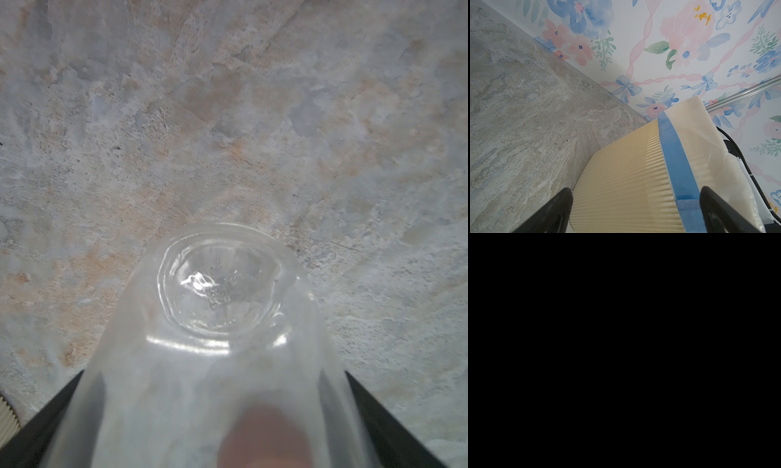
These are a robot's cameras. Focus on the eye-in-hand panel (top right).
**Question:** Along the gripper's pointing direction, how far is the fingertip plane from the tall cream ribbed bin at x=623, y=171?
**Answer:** Roughly 9.7 centimetres

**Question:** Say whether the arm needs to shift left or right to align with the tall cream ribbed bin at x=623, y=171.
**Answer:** Left

